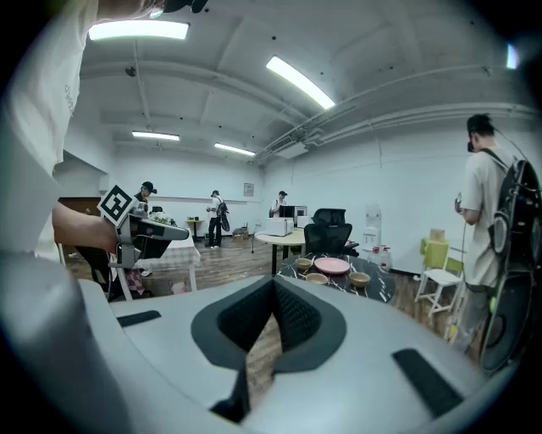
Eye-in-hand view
> Please tell me whether the spot at pixel (x=257, y=215) or the spot at pixel (x=247, y=111) is farther from the camera. Use a full sentence.
Seen from the camera, of the spot at pixel (x=257, y=215) and the spot at pixel (x=247, y=111) the further one is the spot at pixel (x=257, y=215).
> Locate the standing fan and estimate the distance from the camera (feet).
I can't spot any standing fan.
> which one closer to camera, the spot at pixel (x=256, y=261) or the spot at pixel (x=217, y=164)? Use a full sentence.
Of the spot at pixel (x=256, y=261) and the spot at pixel (x=217, y=164), nearest the camera position is the spot at pixel (x=256, y=261).
> Where in the image do you see a pink plate, and how far from the camera (in feet)?
(x=333, y=264), 2.8 ft
